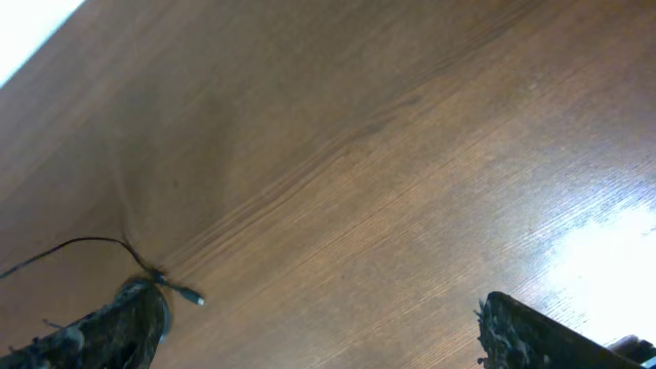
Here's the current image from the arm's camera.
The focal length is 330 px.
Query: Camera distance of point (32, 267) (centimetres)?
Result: 48
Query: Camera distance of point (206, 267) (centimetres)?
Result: 42
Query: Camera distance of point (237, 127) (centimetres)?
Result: 42
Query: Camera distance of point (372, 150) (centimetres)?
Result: 38
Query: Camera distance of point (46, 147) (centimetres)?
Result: 49
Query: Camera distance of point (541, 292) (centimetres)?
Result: 33
